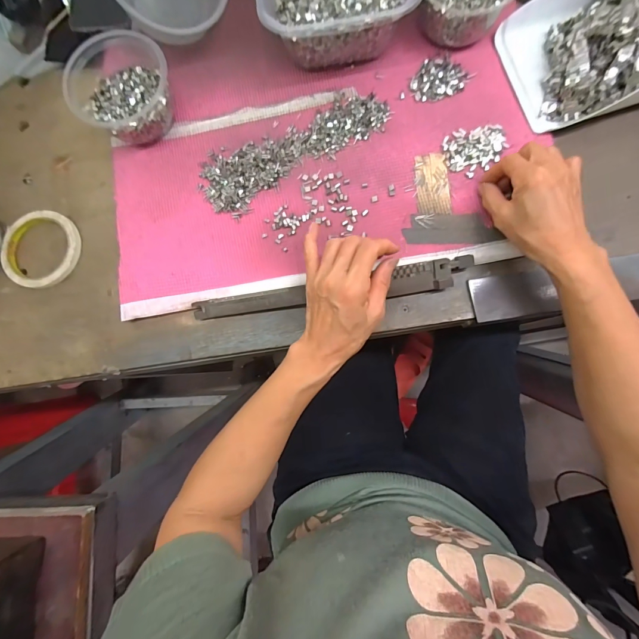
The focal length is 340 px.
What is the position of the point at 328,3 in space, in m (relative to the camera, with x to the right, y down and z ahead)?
(0.010, -0.367, 0.389)

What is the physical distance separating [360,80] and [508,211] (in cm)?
24.8

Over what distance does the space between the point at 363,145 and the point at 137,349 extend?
362 mm

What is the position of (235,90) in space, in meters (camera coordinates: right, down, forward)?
(-0.108, -0.292, 0.428)

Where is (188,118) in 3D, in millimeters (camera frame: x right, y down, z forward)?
(-165, -252, 422)

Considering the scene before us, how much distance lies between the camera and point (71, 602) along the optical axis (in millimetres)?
407

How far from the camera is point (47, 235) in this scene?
0.417 m

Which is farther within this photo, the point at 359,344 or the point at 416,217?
the point at 416,217

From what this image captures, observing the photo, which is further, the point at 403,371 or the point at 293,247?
the point at 403,371

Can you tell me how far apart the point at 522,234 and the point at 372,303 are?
156mm

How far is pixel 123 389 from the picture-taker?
107.6cm

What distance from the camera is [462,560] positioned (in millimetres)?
268

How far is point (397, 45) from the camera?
416 millimetres

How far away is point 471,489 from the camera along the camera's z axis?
462 mm

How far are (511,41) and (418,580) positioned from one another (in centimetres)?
56.4

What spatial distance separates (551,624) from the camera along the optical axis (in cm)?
21.6

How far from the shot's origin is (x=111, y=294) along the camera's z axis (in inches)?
16.17

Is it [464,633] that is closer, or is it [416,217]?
[464,633]

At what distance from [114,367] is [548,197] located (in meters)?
0.492

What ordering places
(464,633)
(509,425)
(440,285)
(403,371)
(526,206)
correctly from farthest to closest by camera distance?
(403,371) → (509,425) → (440,285) → (526,206) → (464,633)

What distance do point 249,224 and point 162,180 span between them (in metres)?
0.127

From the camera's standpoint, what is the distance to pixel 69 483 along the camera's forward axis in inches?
39.42

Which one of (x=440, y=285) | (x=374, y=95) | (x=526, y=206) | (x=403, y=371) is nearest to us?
(x=526, y=206)
